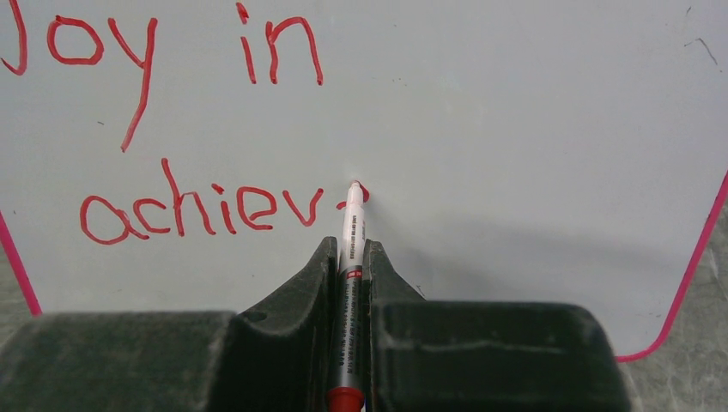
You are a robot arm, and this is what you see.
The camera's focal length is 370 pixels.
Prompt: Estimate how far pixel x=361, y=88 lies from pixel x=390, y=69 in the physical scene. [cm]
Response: Approximately 1.6 cm.

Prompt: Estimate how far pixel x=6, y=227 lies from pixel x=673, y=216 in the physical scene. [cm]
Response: Approximately 37.8 cm.

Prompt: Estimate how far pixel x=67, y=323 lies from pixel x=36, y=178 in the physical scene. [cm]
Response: Approximately 20.7 cm.

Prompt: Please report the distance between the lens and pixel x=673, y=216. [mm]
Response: Maybe 225 mm.

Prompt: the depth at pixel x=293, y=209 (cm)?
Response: Close to 20.3 cm.

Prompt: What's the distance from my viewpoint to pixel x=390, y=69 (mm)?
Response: Roughly 179 mm.

